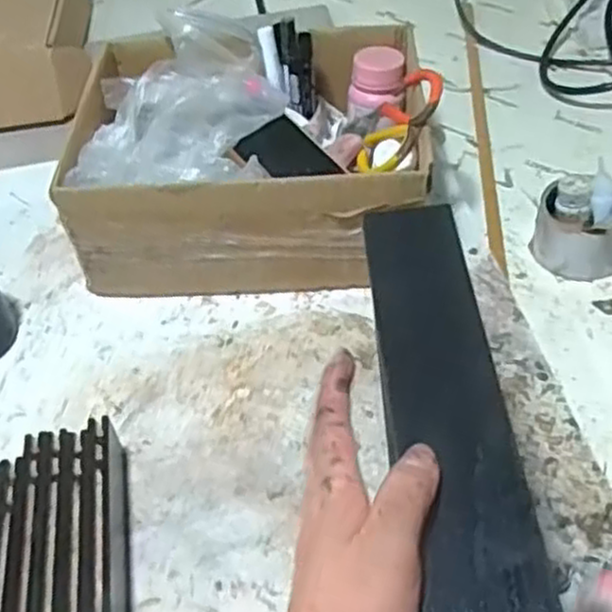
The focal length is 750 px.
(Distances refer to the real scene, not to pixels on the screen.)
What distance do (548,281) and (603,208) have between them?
0.080 m

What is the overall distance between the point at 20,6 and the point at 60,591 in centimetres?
102.8

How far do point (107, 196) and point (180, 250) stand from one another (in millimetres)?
78

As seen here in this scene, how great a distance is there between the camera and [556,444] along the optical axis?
0.557m

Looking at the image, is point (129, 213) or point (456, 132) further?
point (456, 132)

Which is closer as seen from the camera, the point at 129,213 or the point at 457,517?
the point at 457,517

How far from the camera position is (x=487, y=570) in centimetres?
27.4

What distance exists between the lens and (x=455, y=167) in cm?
82.2

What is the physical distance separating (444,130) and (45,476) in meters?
0.584

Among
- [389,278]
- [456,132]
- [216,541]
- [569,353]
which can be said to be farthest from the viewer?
[456,132]

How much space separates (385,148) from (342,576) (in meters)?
0.463

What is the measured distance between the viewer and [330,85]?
0.794 metres

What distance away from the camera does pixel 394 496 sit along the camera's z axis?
0.277m

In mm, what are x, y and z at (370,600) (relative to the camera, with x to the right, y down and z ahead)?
(22, 100, 254)

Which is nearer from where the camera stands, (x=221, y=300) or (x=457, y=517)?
(x=457, y=517)

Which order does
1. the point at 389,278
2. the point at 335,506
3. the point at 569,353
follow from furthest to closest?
1. the point at 569,353
2. the point at 389,278
3. the point at 335,506

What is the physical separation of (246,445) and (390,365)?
0.255 metres

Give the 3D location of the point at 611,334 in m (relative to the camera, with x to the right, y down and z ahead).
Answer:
(0.261, 0.024, 0.648)

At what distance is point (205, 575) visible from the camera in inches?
20.04

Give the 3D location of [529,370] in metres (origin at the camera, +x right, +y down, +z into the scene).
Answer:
(0.180, 0.052, 0.609)

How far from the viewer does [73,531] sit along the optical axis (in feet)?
1.581

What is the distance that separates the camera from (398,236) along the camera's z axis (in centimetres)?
41.3

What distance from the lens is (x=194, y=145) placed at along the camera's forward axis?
646mm
